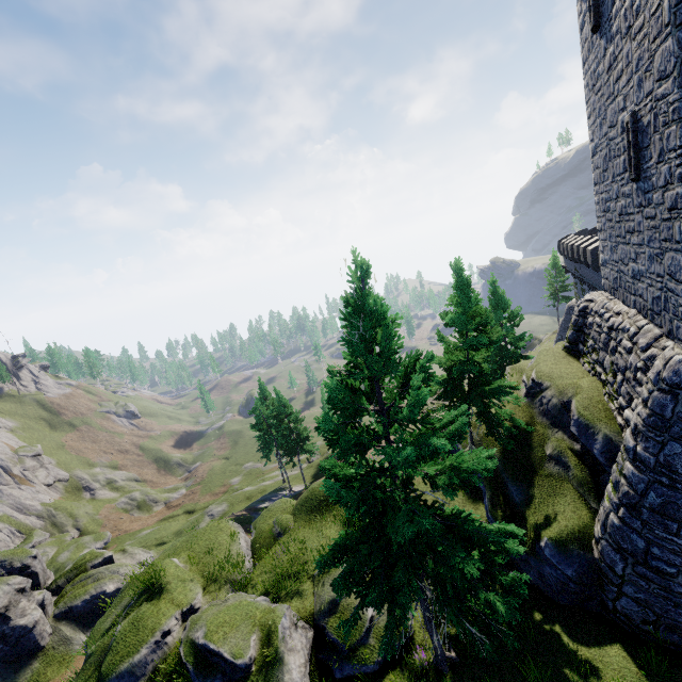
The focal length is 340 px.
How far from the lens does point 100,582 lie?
22.6 metres

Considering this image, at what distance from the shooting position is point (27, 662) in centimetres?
1859

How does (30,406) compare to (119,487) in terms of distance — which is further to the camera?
(30,406)

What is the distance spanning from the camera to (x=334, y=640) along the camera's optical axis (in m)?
11.5

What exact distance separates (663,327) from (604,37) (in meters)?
10.3

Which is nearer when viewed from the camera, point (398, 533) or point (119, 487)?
point (398, 533)

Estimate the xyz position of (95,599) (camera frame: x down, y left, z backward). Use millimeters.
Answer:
(16553, 15734, -21844)

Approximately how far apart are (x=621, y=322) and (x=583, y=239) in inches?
907

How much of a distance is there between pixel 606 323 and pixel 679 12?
10199 mm

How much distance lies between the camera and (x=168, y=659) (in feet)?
39.4

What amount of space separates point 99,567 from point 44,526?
130ft

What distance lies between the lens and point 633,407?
434 inches

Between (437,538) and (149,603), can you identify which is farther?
(149,603)

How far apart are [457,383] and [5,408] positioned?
90700mm

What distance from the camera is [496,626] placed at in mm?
8391

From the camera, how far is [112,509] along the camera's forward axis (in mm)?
57406

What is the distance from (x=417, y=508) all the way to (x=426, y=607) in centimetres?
462

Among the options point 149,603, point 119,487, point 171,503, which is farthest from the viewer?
point 119,487

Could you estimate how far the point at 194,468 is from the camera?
7288 cm

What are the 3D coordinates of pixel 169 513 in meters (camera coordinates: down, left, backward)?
(28.61, 28.43, -56.69)

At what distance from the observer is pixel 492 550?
8328 millimetres

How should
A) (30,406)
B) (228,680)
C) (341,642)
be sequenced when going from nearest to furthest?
1. (228,680)
2. (341,642)
3. (30,406)

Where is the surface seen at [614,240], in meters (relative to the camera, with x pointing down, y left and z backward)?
(-4.16, -11.30, -14.09)
